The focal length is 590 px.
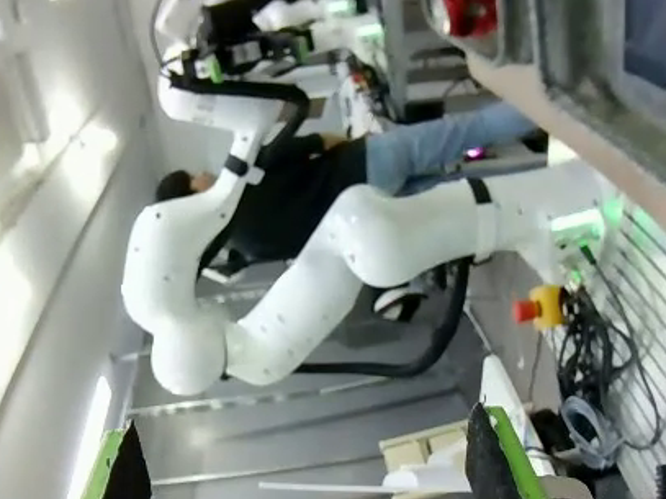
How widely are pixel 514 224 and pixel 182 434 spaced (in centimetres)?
320.4

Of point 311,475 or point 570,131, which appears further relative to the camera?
point 311,475

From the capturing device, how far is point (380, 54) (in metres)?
2.173

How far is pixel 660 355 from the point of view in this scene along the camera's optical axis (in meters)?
0.714

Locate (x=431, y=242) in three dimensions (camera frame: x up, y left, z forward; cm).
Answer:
(0.9, -13.4, 81.5)

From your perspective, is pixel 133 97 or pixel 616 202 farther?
pixel 133 97

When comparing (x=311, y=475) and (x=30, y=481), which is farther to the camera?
(x=311, y=475)

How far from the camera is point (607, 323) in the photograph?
837 mm

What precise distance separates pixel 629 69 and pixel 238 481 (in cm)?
339.5

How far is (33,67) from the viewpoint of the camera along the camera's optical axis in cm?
315.3

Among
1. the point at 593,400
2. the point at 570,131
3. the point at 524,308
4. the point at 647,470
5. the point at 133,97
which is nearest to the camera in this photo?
the point at 570,131

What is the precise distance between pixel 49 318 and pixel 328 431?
180.2cm

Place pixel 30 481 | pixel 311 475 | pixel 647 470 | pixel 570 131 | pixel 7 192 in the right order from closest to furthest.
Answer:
1. pixel 570 131
2. pixel 647 470
3. pixel 30 481
4. pixel 7 192
5. pixel 311 475

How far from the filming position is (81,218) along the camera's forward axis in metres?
3.575

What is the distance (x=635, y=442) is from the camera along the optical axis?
2.569ft

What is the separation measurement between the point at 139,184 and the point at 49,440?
8.929 ft

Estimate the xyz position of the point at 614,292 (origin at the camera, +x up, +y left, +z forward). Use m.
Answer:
(-0.059, -0.418, 0.824)

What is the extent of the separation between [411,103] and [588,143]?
5.572 feet

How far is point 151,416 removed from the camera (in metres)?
3.643

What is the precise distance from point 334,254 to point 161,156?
499.7 cm

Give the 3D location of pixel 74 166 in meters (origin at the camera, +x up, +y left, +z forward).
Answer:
(0.552, 1.656, 3.607)

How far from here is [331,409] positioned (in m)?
3.743

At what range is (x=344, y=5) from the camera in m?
2.377
